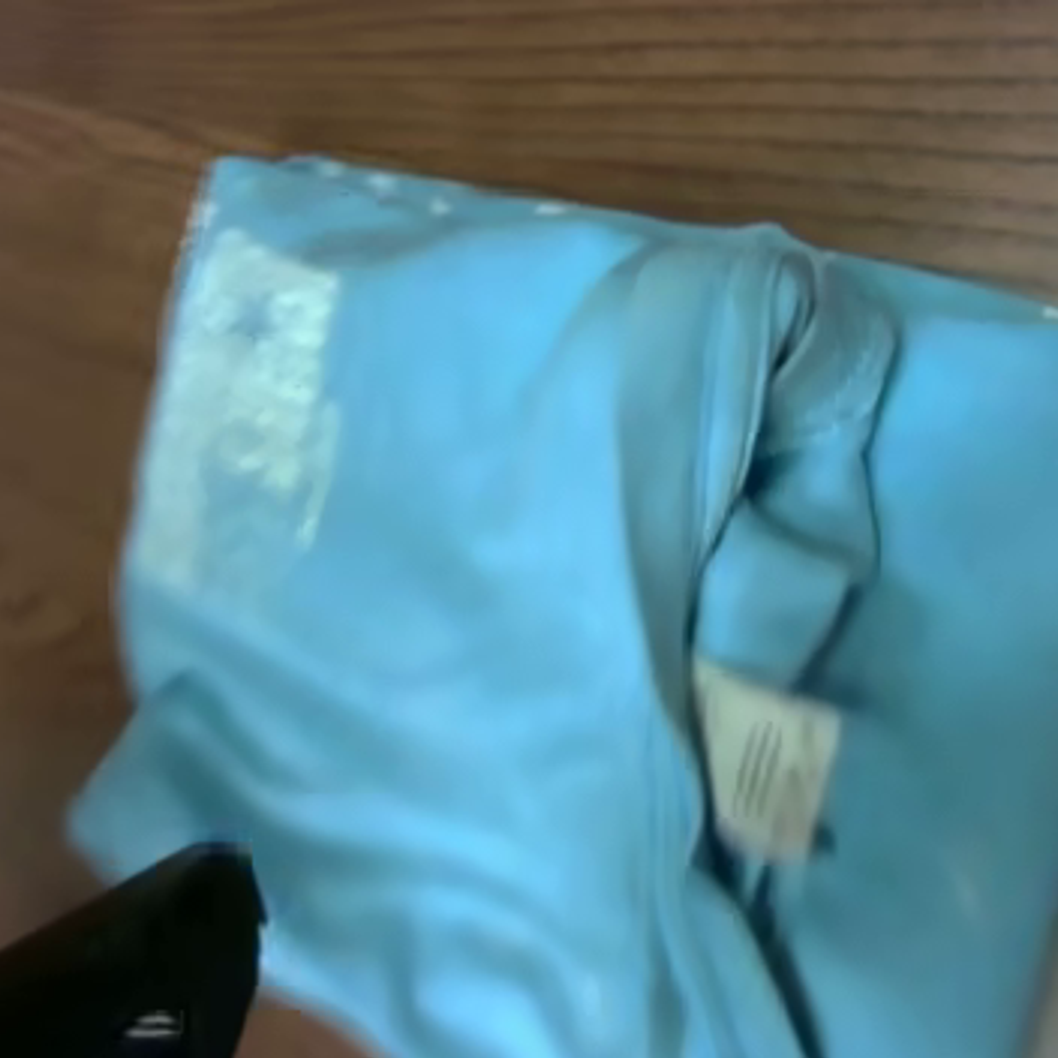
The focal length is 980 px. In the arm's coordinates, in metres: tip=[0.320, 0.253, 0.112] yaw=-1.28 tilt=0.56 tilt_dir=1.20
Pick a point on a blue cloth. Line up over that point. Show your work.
Blue cloth: pixel (569, 446)
Going straight down, the gripper lands at: (904, 685)
Error right in the picture ≈ -0.072 m
Error up in the picture ≈ 0.042 m
Picture right, in the arm's axes = (cos(yaw), sin(yaw)) = (cos(-1.28), sin(-1.28)) = (0.287, -0.958)
Picture up, in the arm's axes = (-sin(yaw), cos(yaw)) = (0.958, 0.287)
Move = error right × picture right + error up × picture up = -0.072 × (0.287, -0.958) + 0.042 × (0.958, 0.287) = (0.020, 0.081) m
Goal = tip + move = (0.320, 0.253) + (0.020, 0.081) = (0.340, 0.334) m
Length of the move = √(0.020² + 0.081²) = 0.083 m
Already lined up (within 0.02 m)? 0.083 ≥ 0.02, so no
